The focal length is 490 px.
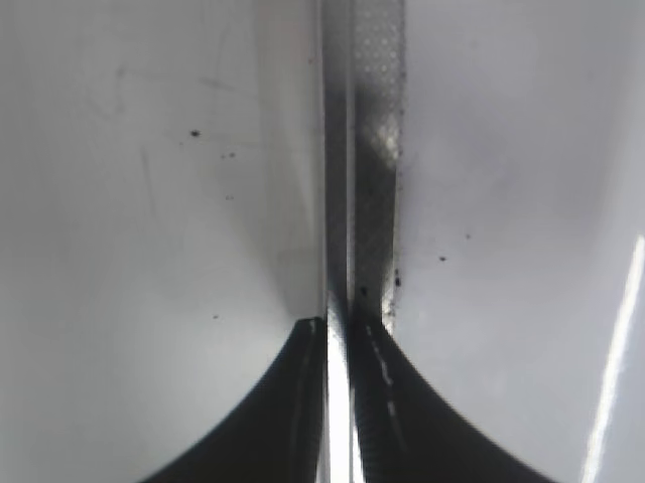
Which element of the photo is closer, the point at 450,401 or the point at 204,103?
the point at 204,103

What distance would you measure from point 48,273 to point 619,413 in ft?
0.510

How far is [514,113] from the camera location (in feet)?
0.352

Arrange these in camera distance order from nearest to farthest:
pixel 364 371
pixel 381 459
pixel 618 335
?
pixel 381 459 < pixel 364 371 < pixel 618 335

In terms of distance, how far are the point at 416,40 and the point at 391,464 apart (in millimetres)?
79

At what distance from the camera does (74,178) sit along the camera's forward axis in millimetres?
115

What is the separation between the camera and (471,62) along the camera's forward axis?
0.104m

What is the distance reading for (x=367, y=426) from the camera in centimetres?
9.7

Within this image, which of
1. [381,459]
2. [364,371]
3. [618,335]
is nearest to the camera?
[381,459]

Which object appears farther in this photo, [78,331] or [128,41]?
[78,331]

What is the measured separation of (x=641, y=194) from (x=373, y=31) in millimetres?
72

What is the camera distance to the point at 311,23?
0.102m

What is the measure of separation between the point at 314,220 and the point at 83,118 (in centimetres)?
5.6

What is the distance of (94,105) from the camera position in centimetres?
10.8

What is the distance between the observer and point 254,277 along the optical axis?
0.124 metres

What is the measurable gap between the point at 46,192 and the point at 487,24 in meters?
0.104

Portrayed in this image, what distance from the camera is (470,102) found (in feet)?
0.349

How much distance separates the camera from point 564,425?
0.139 metres

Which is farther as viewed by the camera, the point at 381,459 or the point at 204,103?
the point at 204,103

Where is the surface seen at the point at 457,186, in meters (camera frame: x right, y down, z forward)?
(0.031, -0.009, 0.113)

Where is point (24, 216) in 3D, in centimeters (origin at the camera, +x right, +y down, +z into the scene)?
(-7.0, -0.2, 11.8)

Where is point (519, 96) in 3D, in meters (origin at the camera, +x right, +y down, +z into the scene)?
(0.042, -0.027, 0.106)

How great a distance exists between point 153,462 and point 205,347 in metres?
0.043
